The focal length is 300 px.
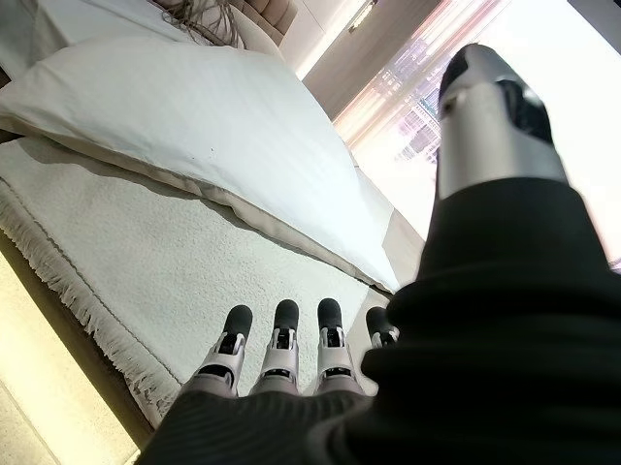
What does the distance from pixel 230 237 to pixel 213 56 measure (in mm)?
596

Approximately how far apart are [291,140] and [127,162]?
1.535 ft

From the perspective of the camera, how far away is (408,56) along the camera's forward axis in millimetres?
2807

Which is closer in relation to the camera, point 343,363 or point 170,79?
point 343,363

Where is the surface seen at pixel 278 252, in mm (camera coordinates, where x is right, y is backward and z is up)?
(-58, -590, -34)

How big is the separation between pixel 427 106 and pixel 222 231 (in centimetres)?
290.2

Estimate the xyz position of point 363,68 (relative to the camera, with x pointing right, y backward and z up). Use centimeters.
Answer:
(53.7, -295.9, 163.6)

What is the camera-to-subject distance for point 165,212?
0.546 meters

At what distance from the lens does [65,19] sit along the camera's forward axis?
0.672m

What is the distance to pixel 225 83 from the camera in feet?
2.607

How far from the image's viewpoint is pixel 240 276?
53.9 cm

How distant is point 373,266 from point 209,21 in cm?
133.3

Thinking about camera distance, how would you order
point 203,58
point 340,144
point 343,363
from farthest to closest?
point 340,144 > point 203,58 > point 343,363

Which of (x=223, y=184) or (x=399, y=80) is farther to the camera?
(x=399, y=80)

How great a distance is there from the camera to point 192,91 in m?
0.654

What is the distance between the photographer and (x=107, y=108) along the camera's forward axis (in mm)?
514

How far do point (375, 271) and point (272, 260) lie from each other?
0.288 metres

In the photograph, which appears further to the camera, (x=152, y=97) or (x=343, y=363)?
(x=152, y=97)

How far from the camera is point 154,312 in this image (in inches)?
19.04

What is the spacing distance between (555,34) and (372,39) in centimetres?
143.8

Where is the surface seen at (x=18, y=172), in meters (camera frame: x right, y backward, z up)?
(-0.488, -0.505, 0.104)

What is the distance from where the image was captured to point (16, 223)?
51.2cm

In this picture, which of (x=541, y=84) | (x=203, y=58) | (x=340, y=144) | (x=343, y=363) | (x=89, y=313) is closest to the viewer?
(x=343, y=363)
